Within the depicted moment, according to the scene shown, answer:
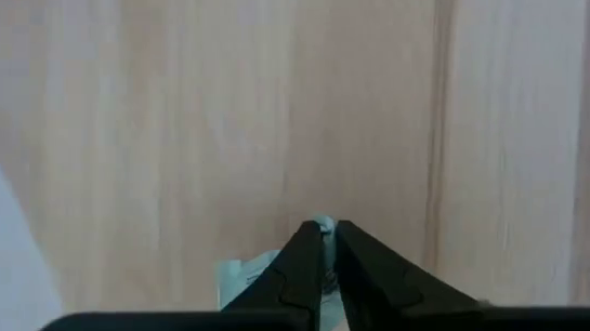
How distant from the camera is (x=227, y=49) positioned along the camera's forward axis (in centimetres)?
12.2

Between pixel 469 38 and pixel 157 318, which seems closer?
pixel 157 318

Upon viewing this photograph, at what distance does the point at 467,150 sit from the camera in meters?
0.12

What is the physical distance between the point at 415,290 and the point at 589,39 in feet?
0.35

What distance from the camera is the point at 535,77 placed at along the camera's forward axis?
114mm

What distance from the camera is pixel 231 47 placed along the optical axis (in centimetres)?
12.2

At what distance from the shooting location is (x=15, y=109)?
12.9 cm

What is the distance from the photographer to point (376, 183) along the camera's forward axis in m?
0.12

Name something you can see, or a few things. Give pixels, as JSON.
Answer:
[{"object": "pale packet", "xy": [324, 229]}]

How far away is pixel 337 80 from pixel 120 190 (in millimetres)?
86

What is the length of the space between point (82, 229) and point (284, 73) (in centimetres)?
9.3

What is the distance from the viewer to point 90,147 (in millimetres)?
127

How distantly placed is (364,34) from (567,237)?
0.09 metres

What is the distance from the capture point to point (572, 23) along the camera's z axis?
0.11 m

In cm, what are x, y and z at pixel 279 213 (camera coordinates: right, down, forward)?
(-0.5, 1.7, 12.1)

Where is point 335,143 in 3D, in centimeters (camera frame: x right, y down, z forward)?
(1.4, -0.8, 11.9)

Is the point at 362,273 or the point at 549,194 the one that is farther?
the point at 549,194
